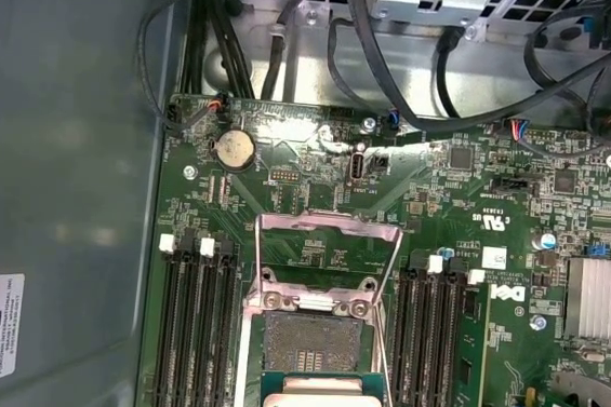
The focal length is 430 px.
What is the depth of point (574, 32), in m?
0.249
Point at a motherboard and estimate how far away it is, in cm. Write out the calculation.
Position in the image: (463, 243)
Endpoints: (148, 281), (586, 318)
Span in pixels = sqrt((586 - 148)**2 + (318 - 281)**2) = 440 px
Physical span ~ 23.1 cm
Depth = focal length * physical span / span in pixels = 430 * 23.1 / 440 = 22.6 cm
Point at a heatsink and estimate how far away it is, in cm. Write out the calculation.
Position in the image: (605, 288)
Endpoints: (604, 339), (608, 260)
Span in pixels = sqrt((608 - 604)**2 + (339 - 260)**2) = 79 px
Physical span ~ 4.1 cm
Depth = focal length * physical span / span in pixels = 430 * 4.1 / 79 = 22.3 cm
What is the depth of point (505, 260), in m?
0.232
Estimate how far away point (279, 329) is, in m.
0.227
